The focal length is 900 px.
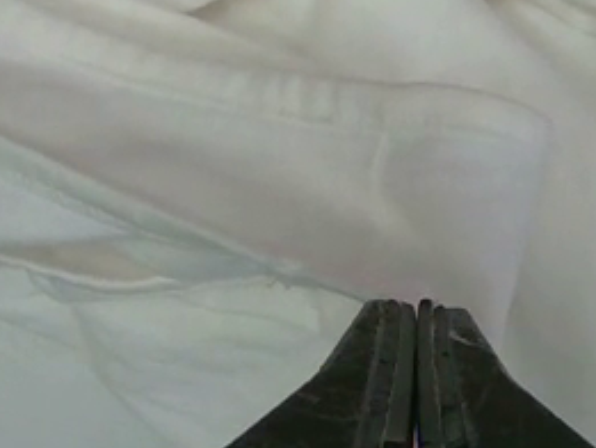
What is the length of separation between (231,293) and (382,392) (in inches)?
6.40

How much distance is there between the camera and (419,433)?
90 mm

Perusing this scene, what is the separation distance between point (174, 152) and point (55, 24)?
1.75 inches

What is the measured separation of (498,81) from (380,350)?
14.6 cm

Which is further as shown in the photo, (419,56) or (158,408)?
(158,408)

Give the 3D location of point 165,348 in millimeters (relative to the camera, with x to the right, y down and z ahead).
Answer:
(-38, 37, 276)

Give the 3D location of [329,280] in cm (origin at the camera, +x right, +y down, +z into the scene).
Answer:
(0.9, 1.5, 23.8)

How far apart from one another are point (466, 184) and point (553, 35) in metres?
0.07

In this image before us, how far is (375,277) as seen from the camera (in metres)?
0.24

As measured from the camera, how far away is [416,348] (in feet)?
0.38

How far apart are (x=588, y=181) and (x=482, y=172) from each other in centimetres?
3.5

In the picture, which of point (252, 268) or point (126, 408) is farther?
point (126, 408)

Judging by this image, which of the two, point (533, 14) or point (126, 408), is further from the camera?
point (126, 408)

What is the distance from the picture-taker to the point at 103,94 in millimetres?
240

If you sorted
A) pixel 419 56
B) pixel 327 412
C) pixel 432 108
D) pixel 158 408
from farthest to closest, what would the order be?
pixel 158 408, pixel 419 56, pixel 432 108, pixel 327 412

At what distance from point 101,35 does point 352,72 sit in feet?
0.22

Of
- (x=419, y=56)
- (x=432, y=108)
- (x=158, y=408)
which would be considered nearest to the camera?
(x=432, y=108)

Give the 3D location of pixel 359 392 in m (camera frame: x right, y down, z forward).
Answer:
(0.007, 0.018, 0.100)

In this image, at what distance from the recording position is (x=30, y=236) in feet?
0.83

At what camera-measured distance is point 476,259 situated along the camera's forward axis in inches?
9.11

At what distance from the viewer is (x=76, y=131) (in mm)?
242

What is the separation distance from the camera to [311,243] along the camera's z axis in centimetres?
23.7

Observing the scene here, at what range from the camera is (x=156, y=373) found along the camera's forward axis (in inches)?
11.20
